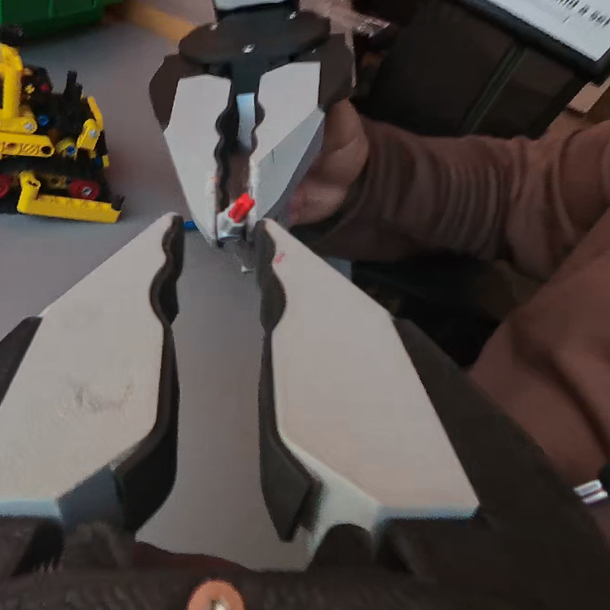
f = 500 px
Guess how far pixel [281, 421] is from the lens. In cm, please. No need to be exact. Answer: 8
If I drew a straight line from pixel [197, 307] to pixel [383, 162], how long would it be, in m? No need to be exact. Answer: 0.17
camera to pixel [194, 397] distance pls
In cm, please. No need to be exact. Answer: 21
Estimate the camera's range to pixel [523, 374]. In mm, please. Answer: 322
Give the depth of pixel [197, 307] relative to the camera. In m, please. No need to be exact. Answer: 0.25
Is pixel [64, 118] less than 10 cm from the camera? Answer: no
